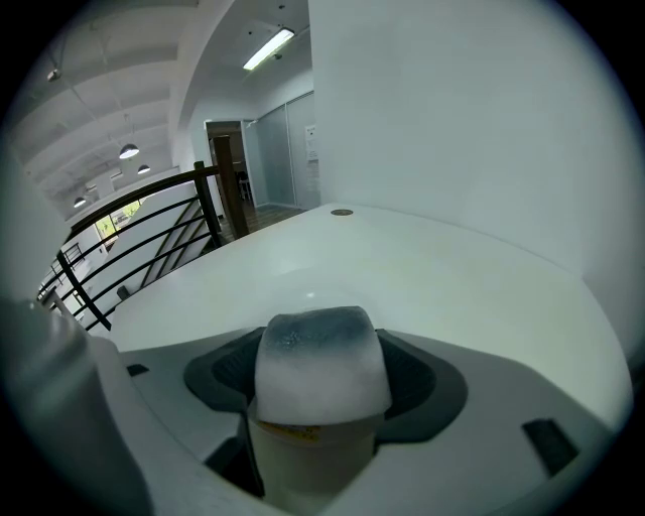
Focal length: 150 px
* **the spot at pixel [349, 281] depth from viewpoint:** 18.3cm.
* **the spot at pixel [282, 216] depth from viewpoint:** 355.0cm.
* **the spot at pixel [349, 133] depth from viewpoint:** 37.7cm.
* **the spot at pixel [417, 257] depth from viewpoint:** 21.3cm.
